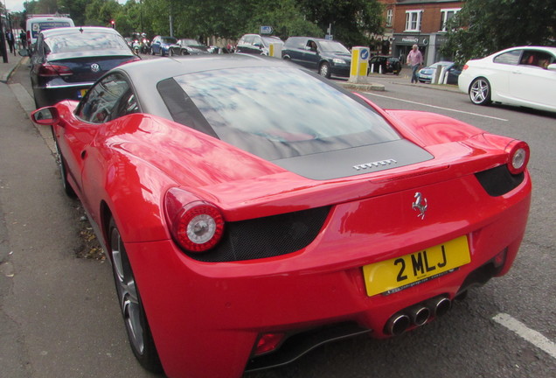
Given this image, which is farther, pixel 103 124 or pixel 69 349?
pixel 103 124

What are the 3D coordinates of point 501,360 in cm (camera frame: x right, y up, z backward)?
(101, -78, -218)

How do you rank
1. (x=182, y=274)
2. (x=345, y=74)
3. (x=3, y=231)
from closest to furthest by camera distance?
(x=182, y=274), (x=3, y=231), (x=345, y=74)

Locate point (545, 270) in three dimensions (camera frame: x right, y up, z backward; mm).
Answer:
(1690, -515, -3033)

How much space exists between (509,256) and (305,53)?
64.3 feet

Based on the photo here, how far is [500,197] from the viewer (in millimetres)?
2088

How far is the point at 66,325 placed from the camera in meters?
2.57

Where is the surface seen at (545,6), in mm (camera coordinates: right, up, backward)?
(10340, 7034, -18562)

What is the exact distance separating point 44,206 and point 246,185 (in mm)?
3345

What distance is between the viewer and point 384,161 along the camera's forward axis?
2.03 meters

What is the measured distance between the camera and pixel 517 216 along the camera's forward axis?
84.8 inches

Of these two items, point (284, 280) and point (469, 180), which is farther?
point (469, 180)

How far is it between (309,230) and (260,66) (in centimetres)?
157

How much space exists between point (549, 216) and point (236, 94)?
9.62 ft

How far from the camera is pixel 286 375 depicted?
6.99 ft

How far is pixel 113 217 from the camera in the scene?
2.04 meters

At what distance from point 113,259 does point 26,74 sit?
18148 millimetres

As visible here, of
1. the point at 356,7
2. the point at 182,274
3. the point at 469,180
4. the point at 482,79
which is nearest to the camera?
the point at 182,274

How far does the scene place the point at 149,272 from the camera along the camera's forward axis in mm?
1714

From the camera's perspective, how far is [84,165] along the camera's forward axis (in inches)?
111

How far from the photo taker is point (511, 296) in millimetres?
2734

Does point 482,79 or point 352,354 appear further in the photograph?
point 482,79

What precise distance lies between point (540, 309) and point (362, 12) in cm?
4514
